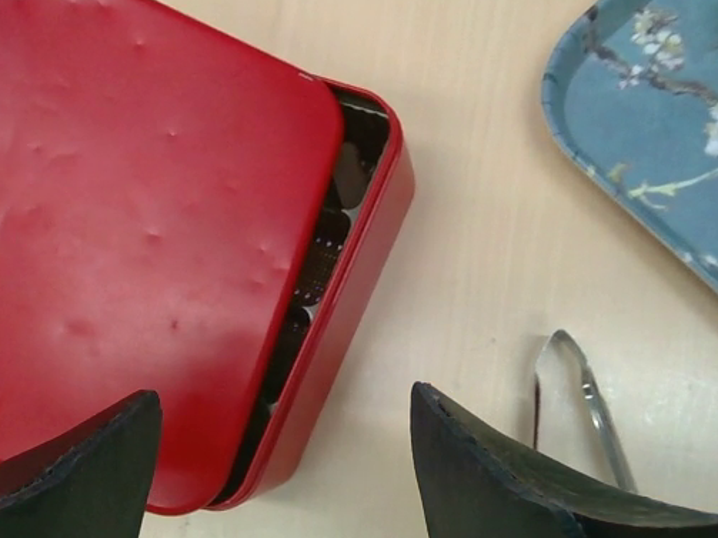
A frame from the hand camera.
How far apart are the fingertips and the red lid seen at (x=87, y=177) (metres)? Digits only. -> 0.12
How far does the blue floral tray seen at (x=651, y=82) sit from the gripper fingertips (metres)? Digits only. -> 0.22
